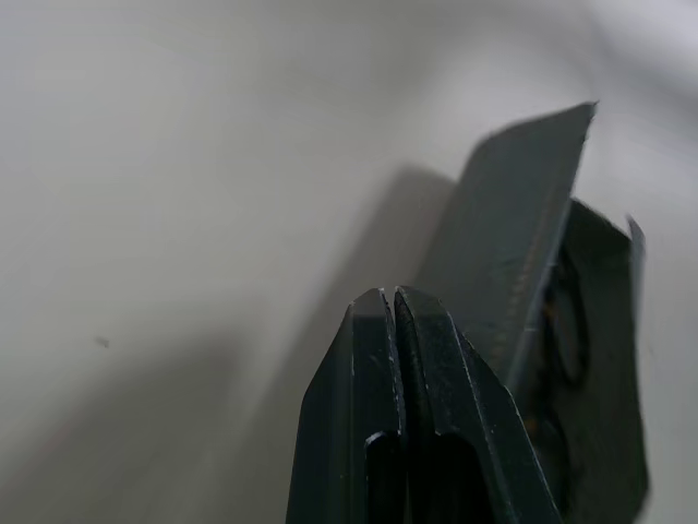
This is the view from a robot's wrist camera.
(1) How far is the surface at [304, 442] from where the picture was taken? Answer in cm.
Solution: 6.0 cm.
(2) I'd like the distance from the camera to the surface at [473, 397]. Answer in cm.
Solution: 6.2 cm.
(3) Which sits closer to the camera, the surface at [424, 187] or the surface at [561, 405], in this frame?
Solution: The surface at [561, 405].
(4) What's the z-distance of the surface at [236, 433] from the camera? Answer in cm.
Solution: 11.2 cm.
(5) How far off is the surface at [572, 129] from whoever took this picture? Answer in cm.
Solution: 12.4 cm.
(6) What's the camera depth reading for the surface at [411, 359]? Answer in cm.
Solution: 7.0 cm.
